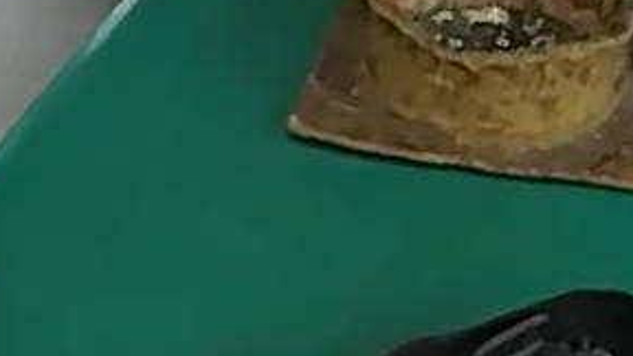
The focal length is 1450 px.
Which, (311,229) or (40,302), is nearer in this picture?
(311,229)

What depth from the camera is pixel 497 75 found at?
0.42 m

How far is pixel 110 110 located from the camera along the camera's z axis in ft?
1.63

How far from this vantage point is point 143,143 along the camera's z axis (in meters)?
0.49

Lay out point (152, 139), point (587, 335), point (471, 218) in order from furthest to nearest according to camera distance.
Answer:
point (152, 139), point (471, 218), point (587, 335)

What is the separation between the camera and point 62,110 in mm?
506

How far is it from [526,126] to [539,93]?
11 mm

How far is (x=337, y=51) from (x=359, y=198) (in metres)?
0.05

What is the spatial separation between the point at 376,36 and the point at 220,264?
0.10m

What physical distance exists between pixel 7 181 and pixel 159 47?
0.231 ft

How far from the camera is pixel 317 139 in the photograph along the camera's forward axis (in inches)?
17.41

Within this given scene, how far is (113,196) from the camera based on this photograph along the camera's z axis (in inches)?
19.53

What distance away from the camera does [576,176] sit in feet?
1.41

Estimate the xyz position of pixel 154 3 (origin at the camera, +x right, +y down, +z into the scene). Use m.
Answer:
(-0.057, -0.062, 0.518)

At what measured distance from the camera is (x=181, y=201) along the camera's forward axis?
487mm

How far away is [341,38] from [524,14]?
62 mm

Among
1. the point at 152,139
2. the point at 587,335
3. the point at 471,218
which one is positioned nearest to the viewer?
the point at 587,335

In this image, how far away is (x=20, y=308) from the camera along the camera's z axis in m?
0.52

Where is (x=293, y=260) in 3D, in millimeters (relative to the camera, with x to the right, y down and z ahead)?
(-8, 27, 473)

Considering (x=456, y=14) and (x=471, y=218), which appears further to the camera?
(x=456, y=14)

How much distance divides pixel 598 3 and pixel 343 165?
0.320ft

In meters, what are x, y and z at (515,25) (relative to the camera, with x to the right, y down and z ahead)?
(0.068, -0.052, 0.492)
